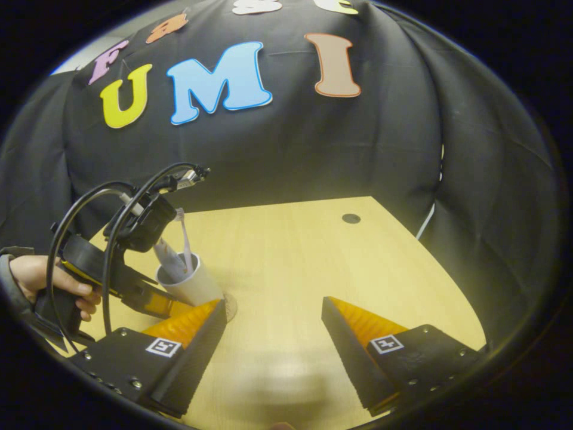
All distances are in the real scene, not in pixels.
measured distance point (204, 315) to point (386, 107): 65.8 centimetres
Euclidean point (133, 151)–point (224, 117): 39.3 centimetres
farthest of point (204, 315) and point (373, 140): point (373, 140)
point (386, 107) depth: 43.3 centimetres
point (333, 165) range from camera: 56.3 centimetres
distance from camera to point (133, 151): 51.7 centimetres
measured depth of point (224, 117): 48.4 centimetres
